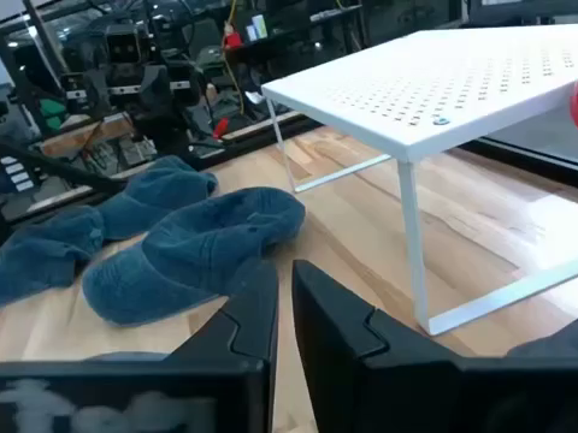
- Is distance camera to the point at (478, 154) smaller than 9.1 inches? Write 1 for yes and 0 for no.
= 0
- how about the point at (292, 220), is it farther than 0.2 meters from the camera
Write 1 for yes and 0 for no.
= 1
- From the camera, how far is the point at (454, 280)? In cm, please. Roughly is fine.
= 34
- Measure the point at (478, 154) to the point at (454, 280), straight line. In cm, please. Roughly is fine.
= 26
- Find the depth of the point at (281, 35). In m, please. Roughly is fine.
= 4.15
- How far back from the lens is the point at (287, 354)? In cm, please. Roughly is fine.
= 31
